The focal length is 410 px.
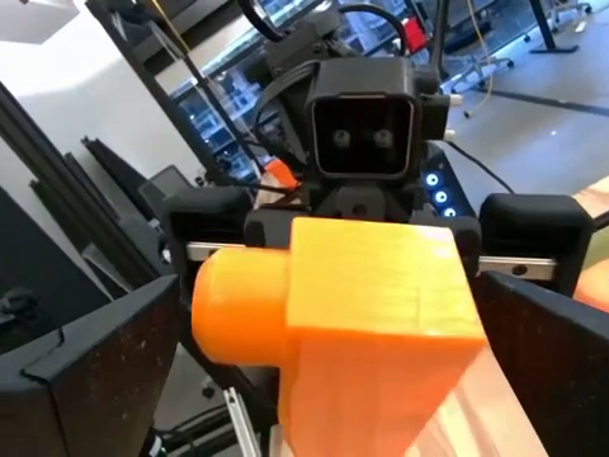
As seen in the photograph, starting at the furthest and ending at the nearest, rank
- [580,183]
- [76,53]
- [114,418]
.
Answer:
[76,53]
[580,183]
[114,418]

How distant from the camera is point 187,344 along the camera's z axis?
0.624 metres

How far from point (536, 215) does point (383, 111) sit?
0.236ft

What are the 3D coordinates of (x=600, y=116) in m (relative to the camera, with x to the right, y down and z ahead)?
(1.899, -0.720, 2.633)

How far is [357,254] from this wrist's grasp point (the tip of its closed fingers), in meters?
0.027

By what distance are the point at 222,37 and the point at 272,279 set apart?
529.8 centimetres

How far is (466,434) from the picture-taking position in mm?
499

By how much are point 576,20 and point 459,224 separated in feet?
17.873

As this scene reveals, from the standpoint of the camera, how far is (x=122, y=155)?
4029 millimetres

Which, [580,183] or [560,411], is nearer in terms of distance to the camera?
[560,411]

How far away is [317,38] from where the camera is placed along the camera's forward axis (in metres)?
0.225

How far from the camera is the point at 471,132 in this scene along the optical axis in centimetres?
361.4

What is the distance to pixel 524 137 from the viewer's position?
297.9 centimetres

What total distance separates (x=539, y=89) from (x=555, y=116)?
66.1 centimetres

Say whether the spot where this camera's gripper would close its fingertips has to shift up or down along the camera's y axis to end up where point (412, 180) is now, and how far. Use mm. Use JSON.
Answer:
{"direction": "up", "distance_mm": 40}

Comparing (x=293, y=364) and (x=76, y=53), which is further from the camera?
(x=76, y=53)

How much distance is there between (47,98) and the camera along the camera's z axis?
3816 mm

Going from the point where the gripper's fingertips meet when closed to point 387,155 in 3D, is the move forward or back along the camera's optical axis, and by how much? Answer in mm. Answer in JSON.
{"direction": "forward", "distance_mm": 73}

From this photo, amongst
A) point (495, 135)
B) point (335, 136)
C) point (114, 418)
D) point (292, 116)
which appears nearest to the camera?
point (114, 418)

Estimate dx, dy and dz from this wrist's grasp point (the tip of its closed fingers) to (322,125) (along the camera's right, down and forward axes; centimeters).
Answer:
(-0.2, -6.2, 6.6)

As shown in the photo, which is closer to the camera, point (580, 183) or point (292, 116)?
point (292, 116)

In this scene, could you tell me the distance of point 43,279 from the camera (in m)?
2.894

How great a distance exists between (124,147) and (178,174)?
2.126ft

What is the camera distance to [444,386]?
0.079m

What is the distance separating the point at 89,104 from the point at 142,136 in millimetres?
559

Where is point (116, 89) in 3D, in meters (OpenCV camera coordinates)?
(-1.795, -1.325, 3.890)

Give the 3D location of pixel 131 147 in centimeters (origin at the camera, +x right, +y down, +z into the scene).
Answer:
(-169.9, -79.2, 402.2)
